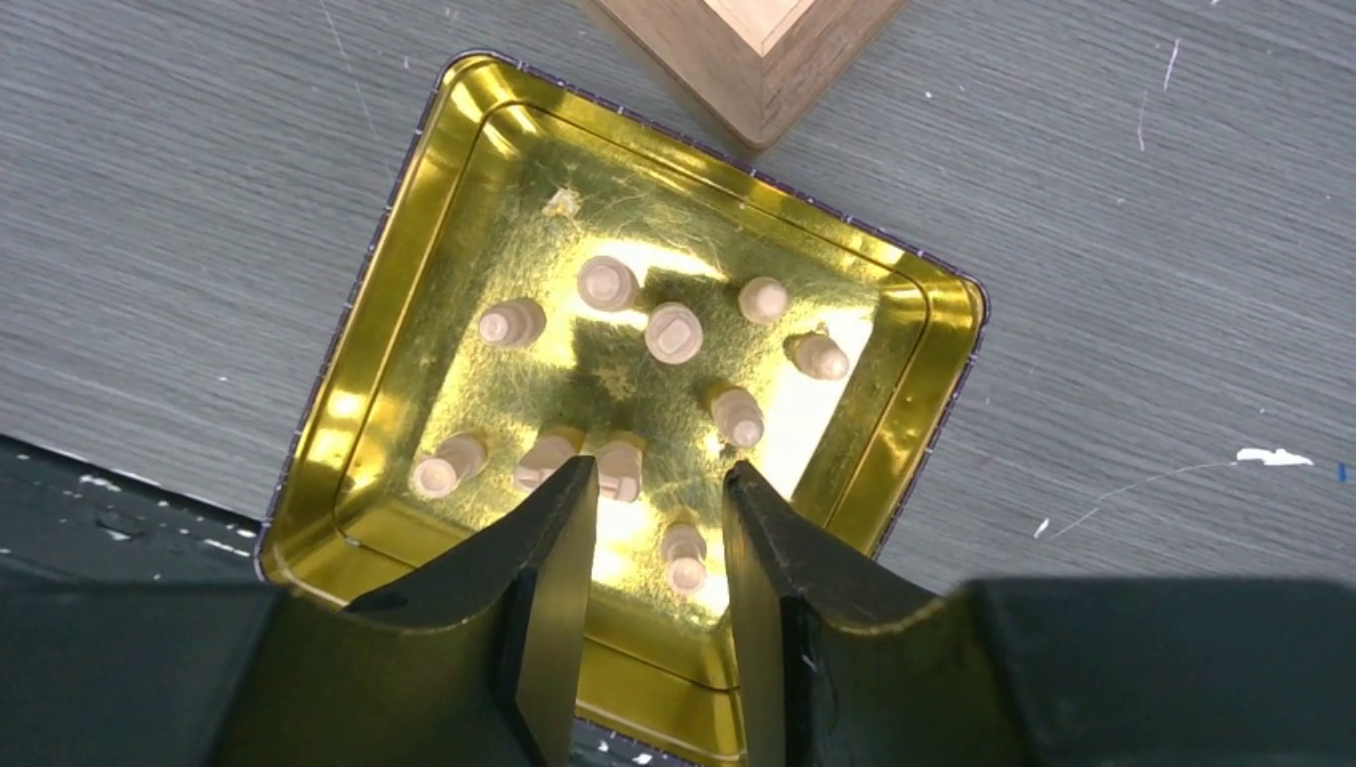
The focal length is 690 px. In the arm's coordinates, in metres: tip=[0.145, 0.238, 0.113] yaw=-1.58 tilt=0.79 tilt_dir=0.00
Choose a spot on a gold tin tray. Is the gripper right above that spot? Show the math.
Gold tin tray: pixel (525, 143)
Spot straight below the gripper: (662, 417)
Offset right in the picture ≈ -0.047 m
Offset up in the picture ≈ 0.096 m
Picture right, in the arm's axes = (cos(yaw), sin(yaw)) = (cos(-1.58), sin(-1.58)) = (-0.009, -1.000)
Picture up, in the arm's axes = (-sin(yaw), cos(yaw)) = (1.000, -0.009)
Move = offset right × picture right + offset up × picture up = -0.047 × (-0.009, -1.000) + 0.096 × (1.000, -0.009) = (0.096, 0.046) m
New position = tip + move = (0.145, 0.238) + (0.096, 0.046) = (0.241, 0.284) m
Length of the move = √(0.096² + 0.046²) = 0.106 m
Lined up (within 0.02 m)? 0.106 ≥ 0.02, so no
